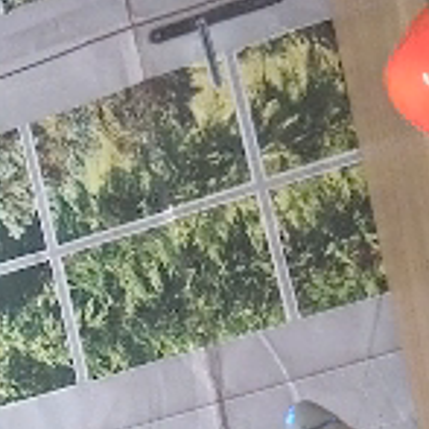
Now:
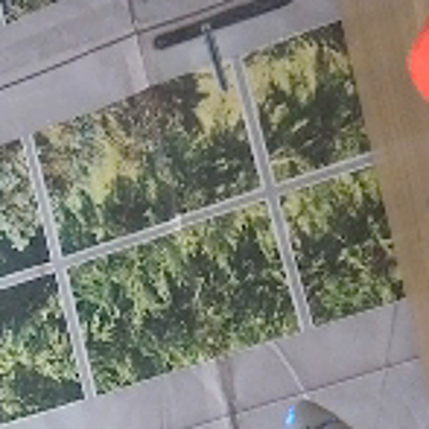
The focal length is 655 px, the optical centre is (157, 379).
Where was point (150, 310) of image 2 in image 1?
[142, 299]
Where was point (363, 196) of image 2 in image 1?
[350, 192]
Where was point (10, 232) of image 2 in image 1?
[6, 219]
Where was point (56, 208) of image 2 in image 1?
[52, 197]
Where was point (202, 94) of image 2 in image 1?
[196, 89]
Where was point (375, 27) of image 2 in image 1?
[363, 27]
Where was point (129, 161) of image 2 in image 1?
[124, 153]
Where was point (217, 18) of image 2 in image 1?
[212, 13]
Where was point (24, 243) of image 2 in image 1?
[20, 231]
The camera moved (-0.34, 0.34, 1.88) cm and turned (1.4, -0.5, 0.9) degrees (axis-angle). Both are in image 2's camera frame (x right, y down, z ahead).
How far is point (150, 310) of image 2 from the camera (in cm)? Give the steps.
Same point in image 1: (142, 299)
Lens distortion: small, but non-square pixels can throw off triangulation
Depth by eye ≈ 57.6 cm
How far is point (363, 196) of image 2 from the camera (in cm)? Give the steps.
Same point in image 1: (350, 192)
Lens distortion: small, but non-square pixels can throw off triangulation
Depth by eye ≈ 55.7 cm
